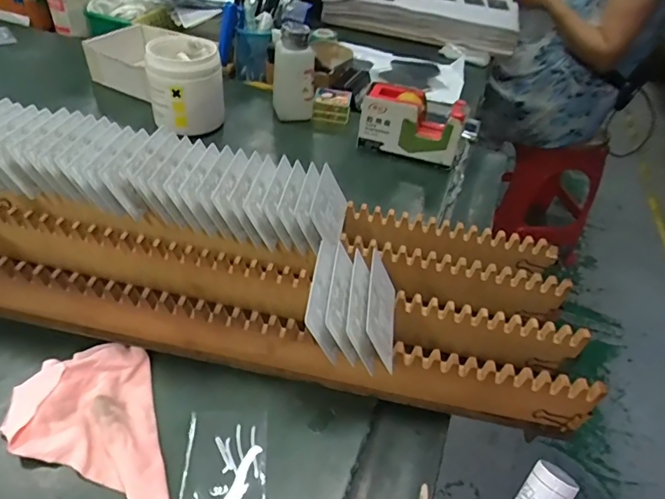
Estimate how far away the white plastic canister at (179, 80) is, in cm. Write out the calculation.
Edges: (184, 35), (184, 135)
True span ≈ 13.6 cm
Span in the image = 135 - 35 = 100 px
Focal length ≈ 470 px
Depth = focal length × true span / span in the image = 470 × 13.6 / 100 = 63.9 cm
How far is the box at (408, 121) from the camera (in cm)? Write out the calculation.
Edges: (360, 110), (460, 135)
True span ≈ 14.2 cm
Span in the image = √((460 - 360)² + (135 - 110)²) = 103 px
Depth = focal length × true span / span in the image = 470 × 14.2 / 103 = 64.8 cm
